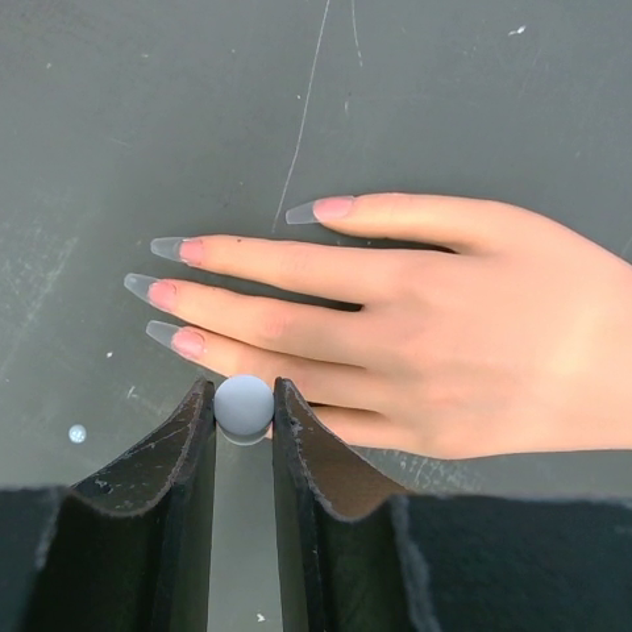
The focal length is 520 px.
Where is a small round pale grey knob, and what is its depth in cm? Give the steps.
Location: (244, 404)
Edges: (243, 375), (243, 445)
Span in pixels = 445 - 375 = 70 px
Physical span ≈ 1.7 cm
Distance from the camera = focal length × physical span / span in pixels = 520 × 1.7 / 70 = 12.6 cm
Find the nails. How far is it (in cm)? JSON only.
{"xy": [145, 287], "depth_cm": 19.5}
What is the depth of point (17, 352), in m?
0.20
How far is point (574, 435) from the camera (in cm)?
15.7
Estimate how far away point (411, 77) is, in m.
0.20
